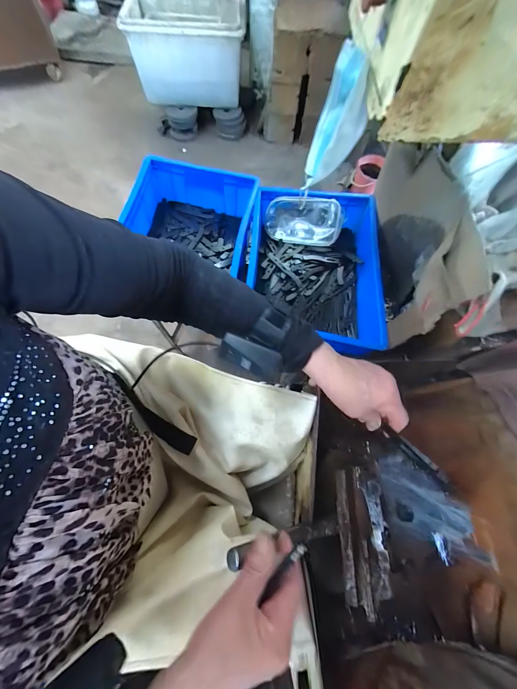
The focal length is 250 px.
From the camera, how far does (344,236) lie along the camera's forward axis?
68.1 centimetres

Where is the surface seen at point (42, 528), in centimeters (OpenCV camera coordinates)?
(-13.6, 11.6, 15.5)

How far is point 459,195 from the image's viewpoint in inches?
14.83

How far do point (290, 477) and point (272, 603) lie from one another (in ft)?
0.762

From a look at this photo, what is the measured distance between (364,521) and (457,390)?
250 millimetres

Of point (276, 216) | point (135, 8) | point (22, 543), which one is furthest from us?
point (135, 8)

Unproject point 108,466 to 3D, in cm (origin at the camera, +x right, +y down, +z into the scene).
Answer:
(-11.7, 9.5, 19.2)

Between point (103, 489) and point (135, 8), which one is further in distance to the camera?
point (135, 8)

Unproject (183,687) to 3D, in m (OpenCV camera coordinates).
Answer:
(-0.056, 0.254, 0.184)

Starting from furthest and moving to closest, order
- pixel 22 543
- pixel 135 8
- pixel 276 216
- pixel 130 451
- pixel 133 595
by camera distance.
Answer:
pixel 135 8
pixel 276 216
pixel 133 595
pixel 130 451
pixel 22 543

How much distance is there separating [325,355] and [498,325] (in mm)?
266

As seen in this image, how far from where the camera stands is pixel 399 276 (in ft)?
1.855

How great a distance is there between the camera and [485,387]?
32.7 centimetres

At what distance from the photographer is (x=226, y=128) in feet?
5.514

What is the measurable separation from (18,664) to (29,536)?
0.206 feet

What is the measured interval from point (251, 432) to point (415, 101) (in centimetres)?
43.4

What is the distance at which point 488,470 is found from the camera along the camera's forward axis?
337 millimetres

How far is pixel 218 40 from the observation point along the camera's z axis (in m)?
1.349

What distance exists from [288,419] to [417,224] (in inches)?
17.31

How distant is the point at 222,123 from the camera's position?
1649 mm

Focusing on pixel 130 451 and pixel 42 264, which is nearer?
pixel 42 264

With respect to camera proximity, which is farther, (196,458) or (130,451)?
(196,458)

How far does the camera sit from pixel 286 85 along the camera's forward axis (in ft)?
4.862
